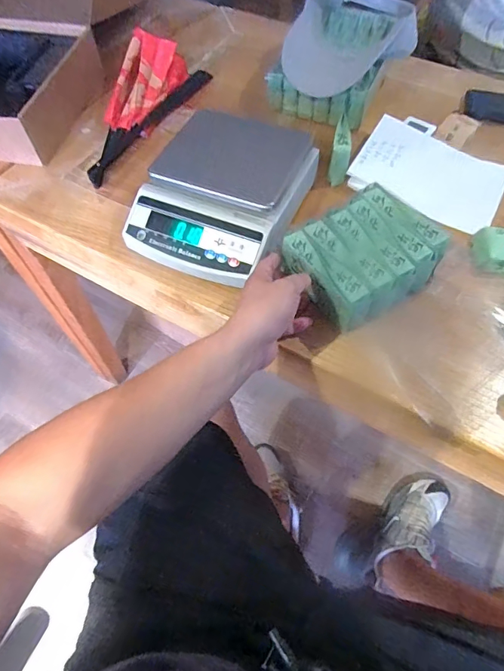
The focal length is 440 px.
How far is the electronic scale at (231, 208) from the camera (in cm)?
58.3
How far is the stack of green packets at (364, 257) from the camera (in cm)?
54.1
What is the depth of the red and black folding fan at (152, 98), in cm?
69.7
